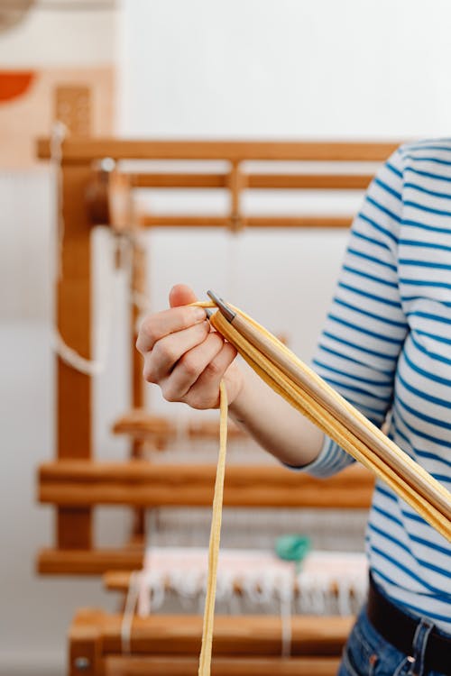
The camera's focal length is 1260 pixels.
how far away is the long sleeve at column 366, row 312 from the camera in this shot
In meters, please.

1.24 m

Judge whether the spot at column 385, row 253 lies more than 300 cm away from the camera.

nope

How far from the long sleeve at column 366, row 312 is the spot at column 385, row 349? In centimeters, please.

4 cm

